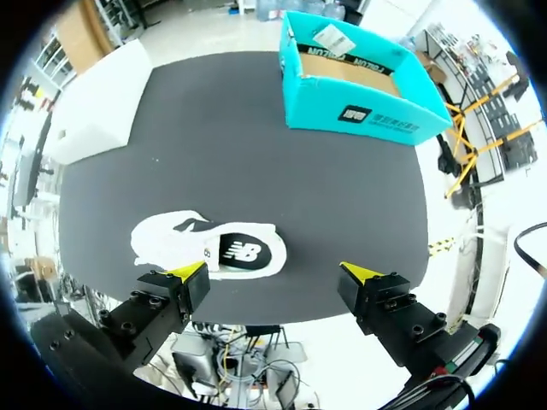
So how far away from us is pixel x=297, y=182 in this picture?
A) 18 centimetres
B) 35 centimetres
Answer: B
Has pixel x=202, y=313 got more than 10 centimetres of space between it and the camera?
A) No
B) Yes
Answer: B
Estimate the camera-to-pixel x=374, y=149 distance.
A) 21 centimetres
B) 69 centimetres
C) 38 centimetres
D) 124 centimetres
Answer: C
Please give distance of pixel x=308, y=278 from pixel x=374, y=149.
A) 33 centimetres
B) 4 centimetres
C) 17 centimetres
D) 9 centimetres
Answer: A
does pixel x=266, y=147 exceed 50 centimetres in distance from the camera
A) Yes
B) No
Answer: B
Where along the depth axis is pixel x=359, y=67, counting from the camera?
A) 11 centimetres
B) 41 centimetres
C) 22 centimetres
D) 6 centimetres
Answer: B
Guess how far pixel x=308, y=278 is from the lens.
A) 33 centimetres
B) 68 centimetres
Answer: A
